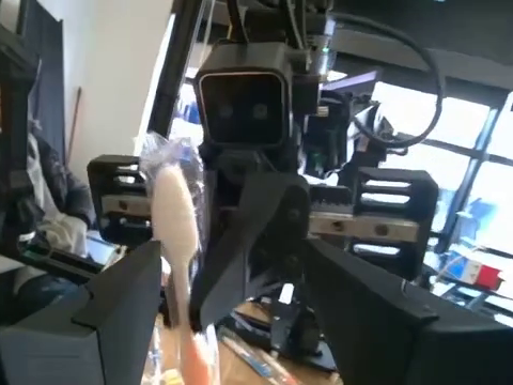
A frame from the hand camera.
Q1. How far from the camera would you say the toothbrush at (x=173, y=218) is?
A: 4.2 inches
B: 2.0 inches
C: 2.9 inches
A1. A

Q2. What is the two-direction offset between the gripper axis and the toothbrush at (x=173, y=218)?
A: right: 0.8 inches; up: 0.4 inches
B: left: 0.8 inches; up: 0.4 inches
A2. B

